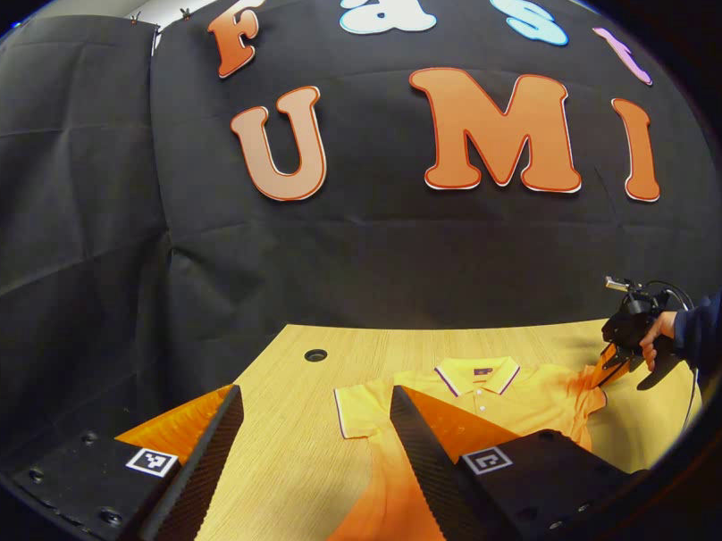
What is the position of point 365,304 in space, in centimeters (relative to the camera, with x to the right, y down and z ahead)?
(1.4, 10.2, 74.7)

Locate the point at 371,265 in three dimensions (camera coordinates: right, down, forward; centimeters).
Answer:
(2.6, -1.4, 70.4)

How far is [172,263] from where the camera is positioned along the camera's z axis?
0.704 metres

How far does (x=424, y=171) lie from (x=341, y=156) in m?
0.192

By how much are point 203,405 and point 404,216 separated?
60.1 centimetres

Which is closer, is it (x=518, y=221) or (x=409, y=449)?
(x=409, y=449)

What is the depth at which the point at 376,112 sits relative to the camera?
55.1 centimetres

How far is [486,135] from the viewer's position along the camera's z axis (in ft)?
1.652

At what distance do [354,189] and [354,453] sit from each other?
0.600 m

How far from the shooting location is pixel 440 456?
0.265 ft

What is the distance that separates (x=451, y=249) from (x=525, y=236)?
18.4 centimetres

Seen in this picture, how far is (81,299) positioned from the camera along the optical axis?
1.370 ft

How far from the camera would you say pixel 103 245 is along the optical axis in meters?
0.487

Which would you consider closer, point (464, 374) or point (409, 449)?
point (409, 449)

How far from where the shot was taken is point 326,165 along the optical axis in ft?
2.036

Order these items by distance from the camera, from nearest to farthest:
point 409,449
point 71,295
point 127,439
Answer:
point 127,439 < point 409,449 < point 71,295

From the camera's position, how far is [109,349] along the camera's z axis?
1.584ft

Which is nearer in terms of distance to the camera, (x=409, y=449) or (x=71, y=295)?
(x=409, y=449)

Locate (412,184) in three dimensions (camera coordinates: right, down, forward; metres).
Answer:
(0.120, -0.217, 0.607)

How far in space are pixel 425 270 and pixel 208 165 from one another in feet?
2.124

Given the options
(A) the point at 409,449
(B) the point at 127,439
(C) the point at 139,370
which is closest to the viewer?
(B) the point at 127,439

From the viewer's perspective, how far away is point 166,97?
0.554 meters

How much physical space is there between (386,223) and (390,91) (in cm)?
35.5
